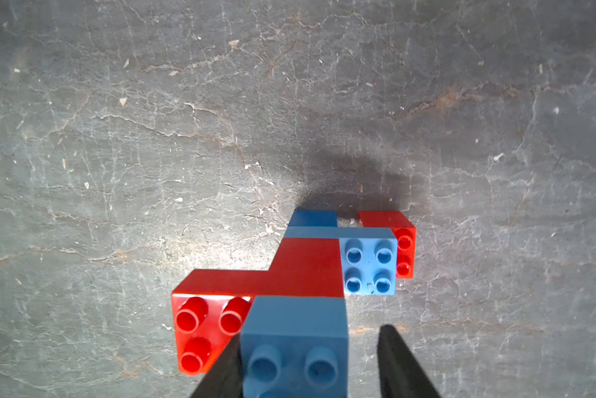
[request] How far do I shift left or right to line up with the top blue brick @ (293, 321) (centimeters)? Number only. Count left as positive.
[reply] +0.6
[request] End effector frame, image vertical: up or down toward the top blue brick @ (293, 321)?
[reply] up
